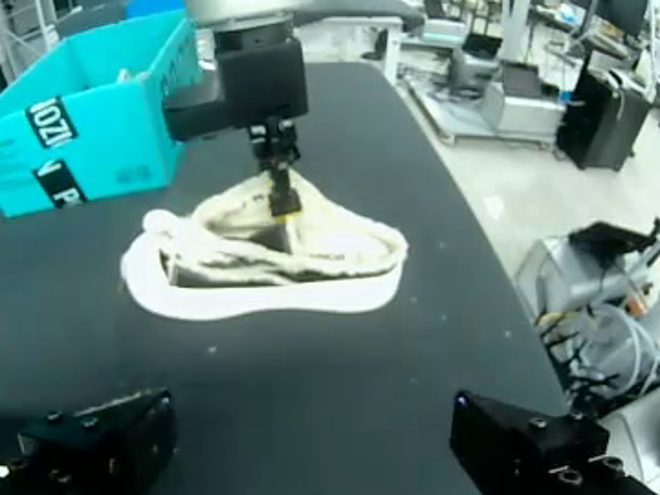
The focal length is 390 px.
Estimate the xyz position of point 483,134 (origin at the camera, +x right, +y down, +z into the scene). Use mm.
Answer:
(827, -611, 1919)

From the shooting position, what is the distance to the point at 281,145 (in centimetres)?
30.2

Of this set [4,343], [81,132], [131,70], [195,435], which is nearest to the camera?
[195,435]

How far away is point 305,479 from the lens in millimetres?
254

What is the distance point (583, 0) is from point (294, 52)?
2393mm

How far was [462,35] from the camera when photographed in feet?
9.45

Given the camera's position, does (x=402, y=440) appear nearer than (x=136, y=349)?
Yes

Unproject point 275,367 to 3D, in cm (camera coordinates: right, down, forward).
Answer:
(-4.6, 10.3, 31.8)

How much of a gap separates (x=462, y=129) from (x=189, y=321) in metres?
1.93

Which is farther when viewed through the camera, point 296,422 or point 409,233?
point 409,233

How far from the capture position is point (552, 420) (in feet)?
0.24

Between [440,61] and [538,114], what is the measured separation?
1263 mm

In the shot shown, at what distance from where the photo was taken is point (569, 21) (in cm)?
177.6

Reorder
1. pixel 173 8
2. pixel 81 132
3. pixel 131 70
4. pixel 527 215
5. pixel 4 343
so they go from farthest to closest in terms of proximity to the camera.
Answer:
pixel 527 215
pixel 173 8
pixel 131 70
pixel 81 132
pixel 4 343

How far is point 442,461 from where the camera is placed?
10.45 inches

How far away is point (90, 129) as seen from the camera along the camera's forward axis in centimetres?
38.2

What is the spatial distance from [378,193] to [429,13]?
3194 mm

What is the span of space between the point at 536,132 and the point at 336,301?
6.893ft

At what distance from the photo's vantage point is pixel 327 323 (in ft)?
1.15

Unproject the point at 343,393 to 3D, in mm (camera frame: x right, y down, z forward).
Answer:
(12, 120, 305)

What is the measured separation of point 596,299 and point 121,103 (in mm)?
1200

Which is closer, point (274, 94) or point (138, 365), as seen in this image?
point (274, 94)

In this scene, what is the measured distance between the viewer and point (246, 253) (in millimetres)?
310
